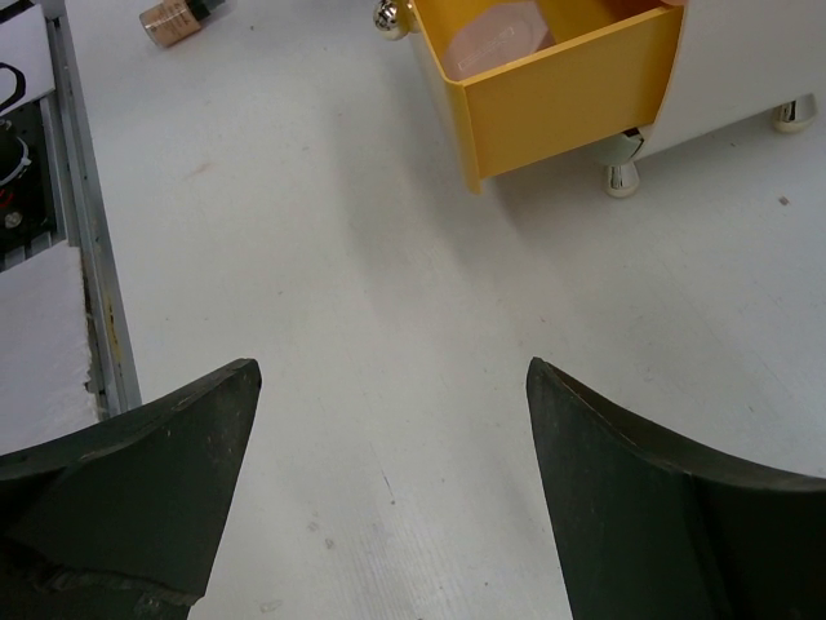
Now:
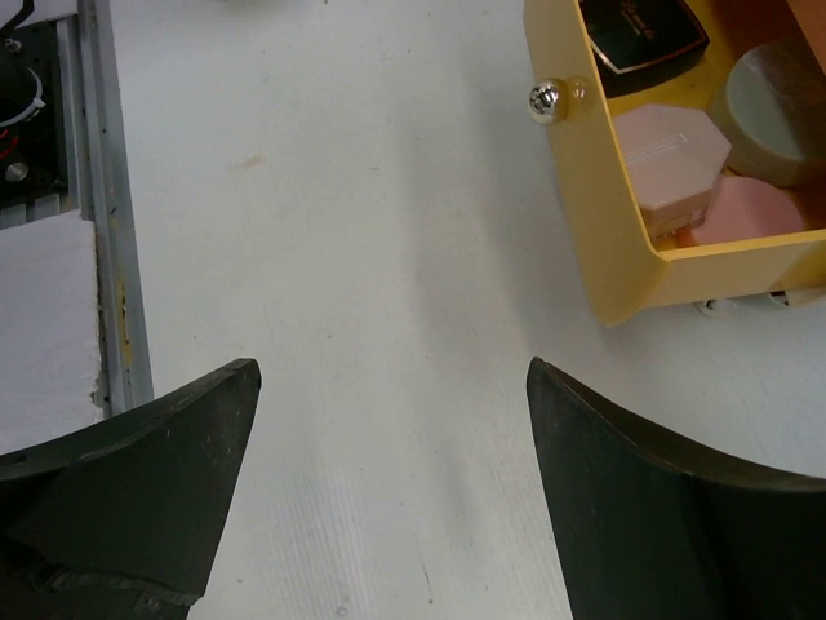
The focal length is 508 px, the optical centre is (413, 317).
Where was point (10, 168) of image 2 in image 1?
[8, 217]
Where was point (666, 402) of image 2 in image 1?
[591, 281]
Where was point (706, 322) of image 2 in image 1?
[618, 204]
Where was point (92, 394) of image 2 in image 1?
[85, 383]
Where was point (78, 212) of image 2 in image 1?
[65, 242]
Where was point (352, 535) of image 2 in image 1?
[316, 456]
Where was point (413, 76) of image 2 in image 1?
[331, 68]
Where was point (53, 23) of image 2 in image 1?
[37, 102]
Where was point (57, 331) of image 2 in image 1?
[54, 339]
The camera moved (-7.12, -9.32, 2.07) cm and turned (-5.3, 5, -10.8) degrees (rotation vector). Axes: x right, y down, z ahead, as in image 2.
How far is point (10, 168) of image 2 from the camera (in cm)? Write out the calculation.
Same point in image 1: (8, 217)
Lens distortion: small
With the camera's turn undone = (8, 217) rotated by (5.3, -5, 10.8) degrees = (-50, 70)
Parallax in y = 70 − 168 = -98 px
Pixels from centre = 70 − 317 = -247 px
Depth = (focal length × move down − pixels from centre × move ahead) / parallax = (508 × (-9.32) − (-247) × 2.07) / (-98) = (-4734.56 − (-511.29)) / (-98) = -4223.27 / (-98) = 43.1 cm
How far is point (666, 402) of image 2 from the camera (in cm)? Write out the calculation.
Same point in image 1: (591, 281)
Lens distortion: small
With the camera's turn undone = (591, 281) rotated by (5.3, -5, 10.8) degrees = (552, 265)
Parallax in y = 265 − 402 = -137 px
Pixels from centre = 265 − 317 = -52 px
Depth = (focal length × move down − pixels from centre × move ahead) / parallax = (508 × (-9.32) − (-52) × 2.07) / (-137) = (-4734.56 − (-107.64)) / (-137) = -4626.92 / (-137) = 33.8 cm
